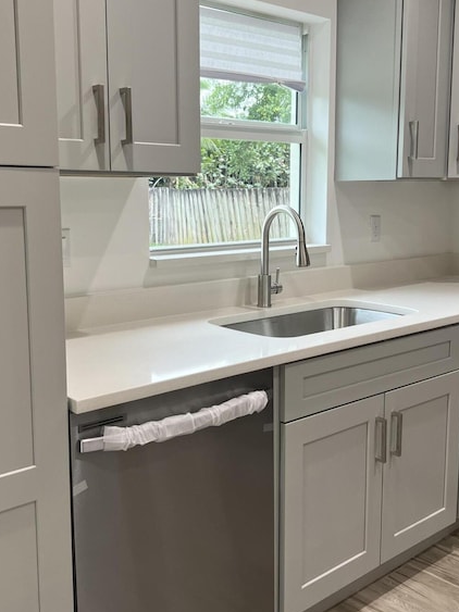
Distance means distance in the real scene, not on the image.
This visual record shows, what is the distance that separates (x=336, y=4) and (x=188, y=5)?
3.69 feet

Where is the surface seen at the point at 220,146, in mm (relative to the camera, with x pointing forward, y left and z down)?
(2520, 34, -590)

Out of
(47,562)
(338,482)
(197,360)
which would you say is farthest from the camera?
(338,482)

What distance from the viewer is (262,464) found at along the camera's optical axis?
1.84m

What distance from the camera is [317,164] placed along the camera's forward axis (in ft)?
9.33

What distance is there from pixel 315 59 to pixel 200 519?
1.91 meters

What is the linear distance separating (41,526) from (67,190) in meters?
1.02

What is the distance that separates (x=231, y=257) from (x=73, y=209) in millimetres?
638

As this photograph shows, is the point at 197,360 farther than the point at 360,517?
No

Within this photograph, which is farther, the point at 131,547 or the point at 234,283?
the point at 234,283

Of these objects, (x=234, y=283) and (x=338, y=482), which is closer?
(x=338, y=482)

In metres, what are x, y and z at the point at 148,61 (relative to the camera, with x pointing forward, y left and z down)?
(1.76, 0.21, -0.63)

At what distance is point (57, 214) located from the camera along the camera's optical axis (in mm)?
1348

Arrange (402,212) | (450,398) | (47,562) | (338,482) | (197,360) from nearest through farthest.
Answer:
(47,562) < (197,360) < (338,482) < (450,398) < (402,212)

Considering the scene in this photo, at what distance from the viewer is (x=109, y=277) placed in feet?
7.10

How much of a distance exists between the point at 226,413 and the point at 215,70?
4.36ft

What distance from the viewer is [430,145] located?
2749 millimetres

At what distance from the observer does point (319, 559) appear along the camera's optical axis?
2.04 meters

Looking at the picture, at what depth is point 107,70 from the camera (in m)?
1.68

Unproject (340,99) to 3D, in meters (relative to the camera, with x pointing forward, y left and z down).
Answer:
(2.79, -0.46, -0.85)

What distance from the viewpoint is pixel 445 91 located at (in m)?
2.76

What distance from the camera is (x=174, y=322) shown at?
222 cm

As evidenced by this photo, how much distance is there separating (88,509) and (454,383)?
146 cm
